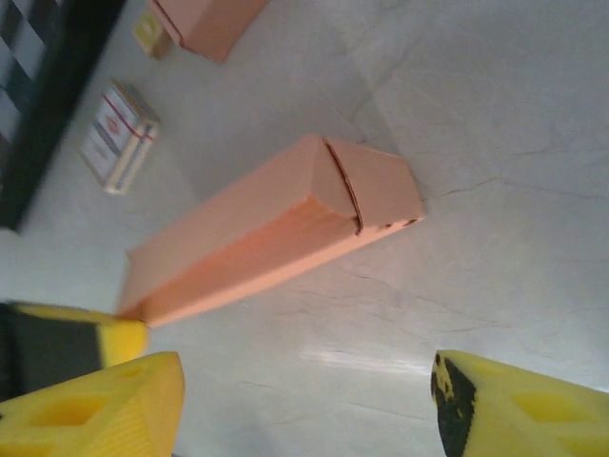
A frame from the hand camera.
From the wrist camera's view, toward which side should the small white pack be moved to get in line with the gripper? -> Right
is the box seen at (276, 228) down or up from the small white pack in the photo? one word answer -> Down
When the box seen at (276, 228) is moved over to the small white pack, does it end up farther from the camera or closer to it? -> Farther
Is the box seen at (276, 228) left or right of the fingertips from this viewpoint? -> Left
